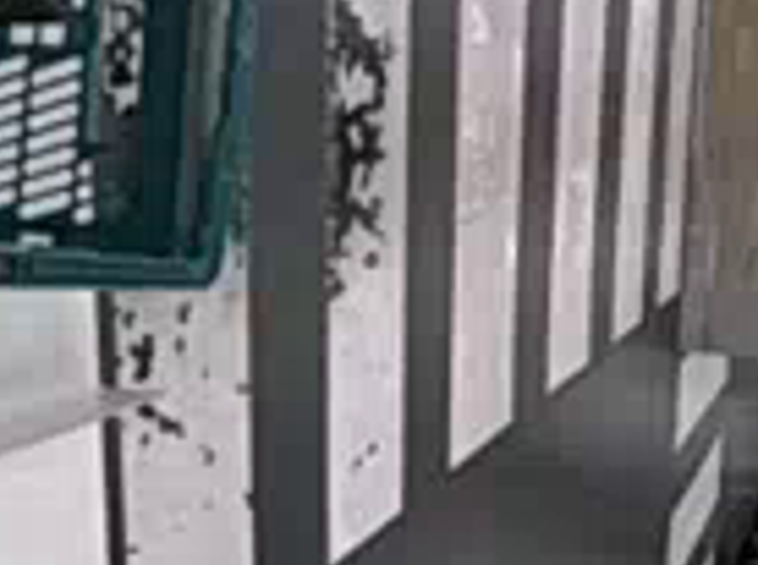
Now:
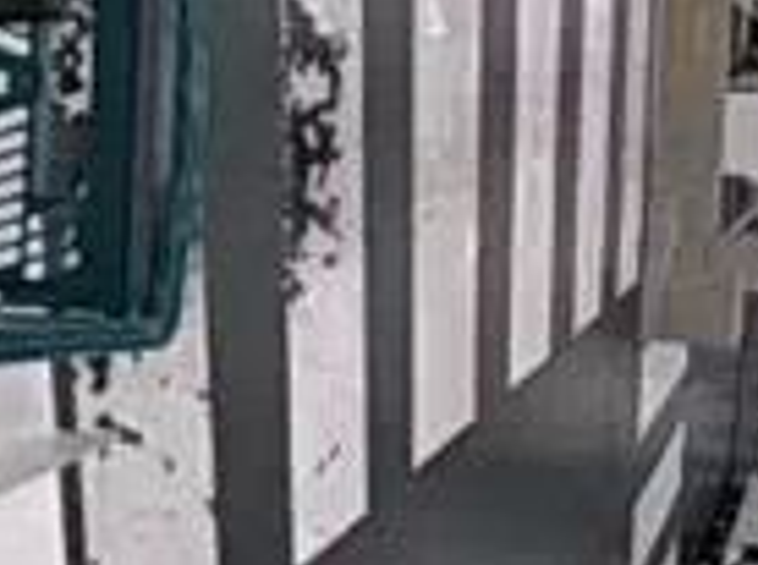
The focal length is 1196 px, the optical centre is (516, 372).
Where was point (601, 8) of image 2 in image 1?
[646, 18]
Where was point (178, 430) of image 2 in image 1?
[218, 423]
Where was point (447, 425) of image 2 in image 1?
[484, 426]
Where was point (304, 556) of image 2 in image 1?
[339, 553]
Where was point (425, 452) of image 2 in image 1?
[462, 453]
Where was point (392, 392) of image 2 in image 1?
[430, 392]
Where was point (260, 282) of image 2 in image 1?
[303, 279]
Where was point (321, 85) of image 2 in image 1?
[366, 85]
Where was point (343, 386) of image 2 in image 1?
[381, 385]
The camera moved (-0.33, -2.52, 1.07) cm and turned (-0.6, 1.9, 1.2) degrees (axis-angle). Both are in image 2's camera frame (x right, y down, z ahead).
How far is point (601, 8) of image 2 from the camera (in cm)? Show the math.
In image 1: (646, 18)
Lens distortion: small
Without the rotation = (646, 18) rotated by (0.6, -1.9, -1.2) degrees = (599, 3)
Parallax in y = 3 − 8 = -5 px, too small to triangulate
Estimated depth ≈ 508.9 cm
